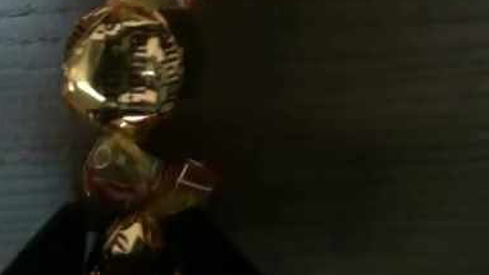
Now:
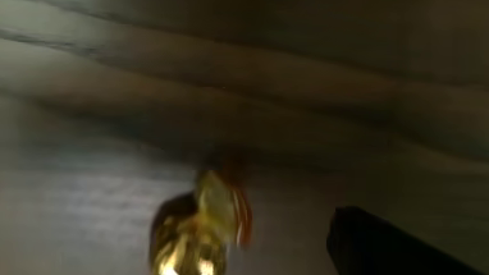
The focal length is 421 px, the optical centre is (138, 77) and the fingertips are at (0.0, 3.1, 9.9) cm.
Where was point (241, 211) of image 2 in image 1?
out of view
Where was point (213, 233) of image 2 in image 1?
[142, 9]
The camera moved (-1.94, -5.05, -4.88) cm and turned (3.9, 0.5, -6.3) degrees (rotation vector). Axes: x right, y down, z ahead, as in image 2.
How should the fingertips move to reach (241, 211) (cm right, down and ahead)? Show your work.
Same point in image 1: out of view, so can't triangulate
Depth by eye ≈ 11.9 cm
Right of the camera = (x - centre x) * depth / focal length = (241 - 138) * 11.9 / 421 = 2.9 cm
Down from the camera = (y - centre y) * depth / focal length = (211 - 77) * 11.9 / 421 = 3.8 cm
Offset = (right, down, depth) - fingertips = (2.9, 3.8, 11.9) - (0.0, 3.1, 9.9) = (2.9, 0.7, 2.0) cm
Between the fingers? maybe
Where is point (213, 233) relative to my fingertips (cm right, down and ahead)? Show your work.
Same point in image 1: (142, 9)
Lens distortion: small
Corrected for the turn = (142, 9) rotated by (-3.9, -0.5, 6.3) degrees = (144, 39)
Parallax in y = 39 - 233 = -194 px
Pixels from centre = 39 - 77 = -38 px
Depth = (focal length * move down - pixels from centre * move ahead) / parallax = (421 * (-5.05) - (-38) * (-4.88)) / (-194) = (-2126.05 - 185.44) / (-194) = -2311.49 / (-194) = 11.9 cm
Right of the camera = (x - centre x) * depth / focal length = (213 - 138) * 11.9 / 421 = 2.1 cm
Down from the camera = (y - centre y) * depth / focal length = (233 - 77) * 11.9 / 421 = 4.4 cm
Offset = (right, down, depth) - fingertips = (2.1, 4.4, 11.9) - (0.0, 3.1, 9.9) = (2.1, 1.3, 2.0) cm
Between the fingers? no
